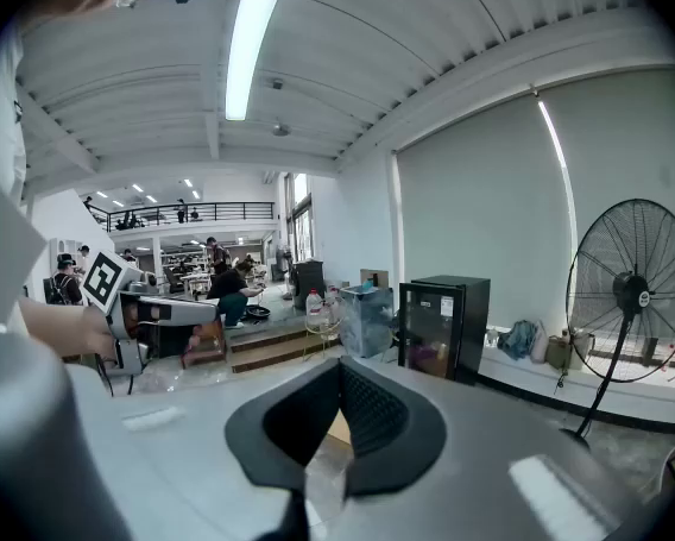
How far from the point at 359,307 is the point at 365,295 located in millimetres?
148

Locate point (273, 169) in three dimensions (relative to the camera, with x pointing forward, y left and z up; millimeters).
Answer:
(2523, 1000, 1593)

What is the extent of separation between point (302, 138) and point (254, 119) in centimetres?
73.9

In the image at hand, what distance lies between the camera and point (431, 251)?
6.206ft

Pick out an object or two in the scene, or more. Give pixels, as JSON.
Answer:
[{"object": "ribbed ceiling", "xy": [352, 73]}, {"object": "strip light", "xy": [247, 49]}]

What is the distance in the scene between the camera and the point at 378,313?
2.09 metres

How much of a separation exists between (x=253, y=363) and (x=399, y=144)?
3257 mm

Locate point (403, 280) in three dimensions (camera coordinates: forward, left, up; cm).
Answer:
(228.5, -87.1, -12.6)

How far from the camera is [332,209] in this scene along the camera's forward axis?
3.36 m

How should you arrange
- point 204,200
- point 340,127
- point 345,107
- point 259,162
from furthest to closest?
point 204,200 > point 259,162 > point 340,127 > point 345,107

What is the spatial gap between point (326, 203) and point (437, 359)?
3.33m

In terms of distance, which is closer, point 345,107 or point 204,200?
point 345,107

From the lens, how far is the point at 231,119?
1.22 metres

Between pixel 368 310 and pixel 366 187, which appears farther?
pixel 366 187

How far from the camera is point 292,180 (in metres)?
5.61

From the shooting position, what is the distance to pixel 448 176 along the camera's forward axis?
62.16 inches

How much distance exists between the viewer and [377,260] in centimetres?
244.0

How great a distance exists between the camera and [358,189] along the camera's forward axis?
262.6cm
